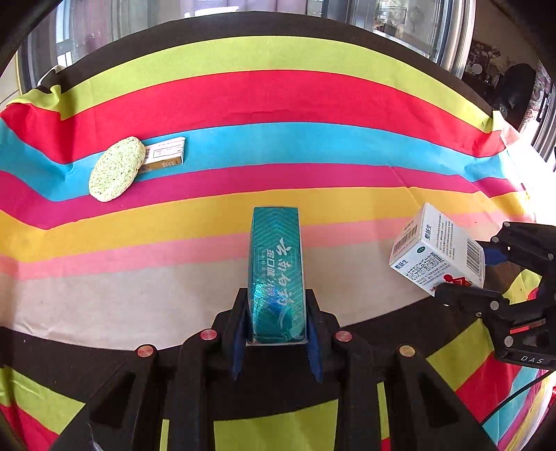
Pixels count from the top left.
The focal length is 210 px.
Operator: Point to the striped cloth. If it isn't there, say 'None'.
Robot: column 243, row 97
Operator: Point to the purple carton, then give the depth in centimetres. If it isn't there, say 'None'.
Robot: None
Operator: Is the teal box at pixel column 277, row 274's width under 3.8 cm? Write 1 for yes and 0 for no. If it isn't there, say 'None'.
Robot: 1
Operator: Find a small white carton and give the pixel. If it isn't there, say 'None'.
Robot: column 165, row 156
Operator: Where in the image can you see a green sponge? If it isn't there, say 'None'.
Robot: column 116, row 170
